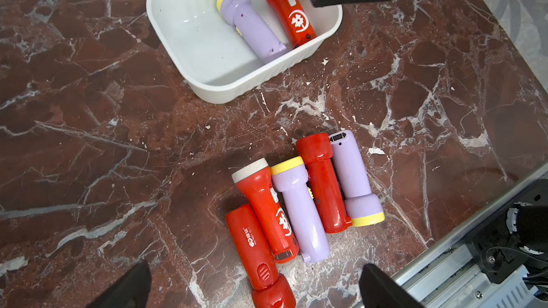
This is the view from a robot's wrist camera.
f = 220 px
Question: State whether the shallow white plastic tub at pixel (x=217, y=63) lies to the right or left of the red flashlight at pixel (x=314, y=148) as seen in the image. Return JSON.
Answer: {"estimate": "left"}

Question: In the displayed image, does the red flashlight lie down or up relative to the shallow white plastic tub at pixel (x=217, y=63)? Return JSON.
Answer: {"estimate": "down"}

